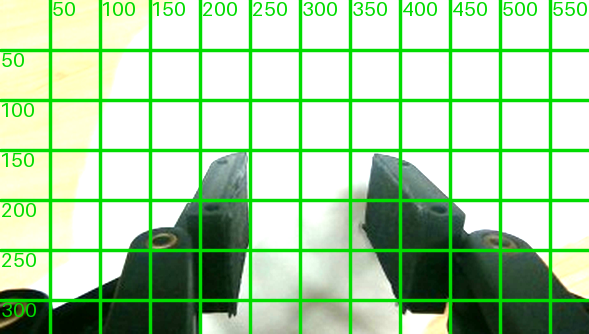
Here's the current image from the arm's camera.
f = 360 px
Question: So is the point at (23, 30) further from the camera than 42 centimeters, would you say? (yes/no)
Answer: no

